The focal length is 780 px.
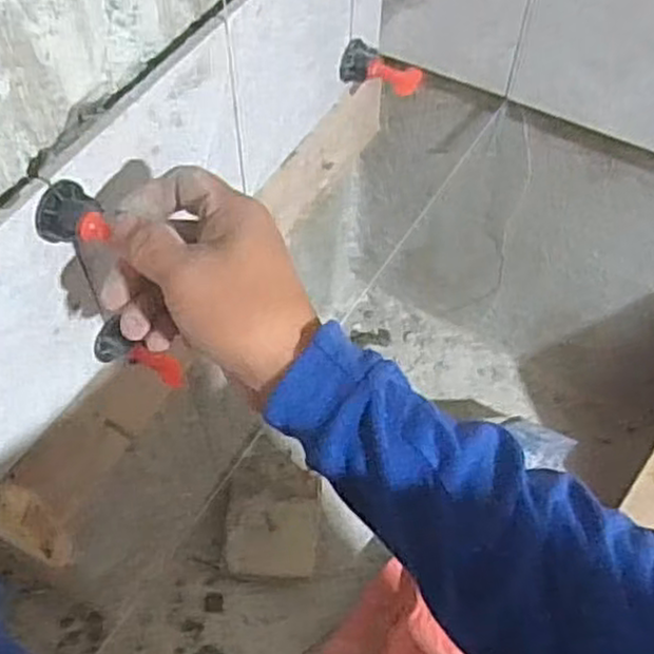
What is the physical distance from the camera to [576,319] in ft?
2.713

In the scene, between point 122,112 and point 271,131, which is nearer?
point 122,112

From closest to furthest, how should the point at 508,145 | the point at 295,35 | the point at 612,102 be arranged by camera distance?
the point at 295,35 → the point at 612,102 → the point at 508,145

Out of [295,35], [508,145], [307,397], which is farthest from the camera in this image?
[508,145]

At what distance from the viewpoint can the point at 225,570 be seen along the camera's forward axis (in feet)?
2.582

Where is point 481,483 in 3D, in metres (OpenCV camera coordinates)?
(0.061, 0.062, 0.306)

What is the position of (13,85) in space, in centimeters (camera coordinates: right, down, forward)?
(-14.6, -11.2, 36.5)

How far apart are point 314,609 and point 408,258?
407 millimetres

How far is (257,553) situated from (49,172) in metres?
0.501

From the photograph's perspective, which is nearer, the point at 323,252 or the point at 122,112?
the point at 122,112

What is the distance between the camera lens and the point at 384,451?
312mm

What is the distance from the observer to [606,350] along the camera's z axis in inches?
32.97

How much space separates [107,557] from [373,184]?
18.05 inches

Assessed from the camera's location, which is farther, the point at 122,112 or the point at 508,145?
the point at 508,145

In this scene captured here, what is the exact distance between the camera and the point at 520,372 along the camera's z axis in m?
0.919

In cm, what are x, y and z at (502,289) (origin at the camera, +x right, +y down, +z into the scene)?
(18.7, -3.9, 84.5)

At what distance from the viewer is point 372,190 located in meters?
0.842

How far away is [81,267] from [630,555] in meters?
0.308

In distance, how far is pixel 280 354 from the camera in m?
0.325

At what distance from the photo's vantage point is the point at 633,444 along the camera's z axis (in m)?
0.906

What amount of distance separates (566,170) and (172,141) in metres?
0.384

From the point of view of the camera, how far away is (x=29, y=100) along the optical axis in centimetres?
37.7

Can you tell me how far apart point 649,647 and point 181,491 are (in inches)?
21.69
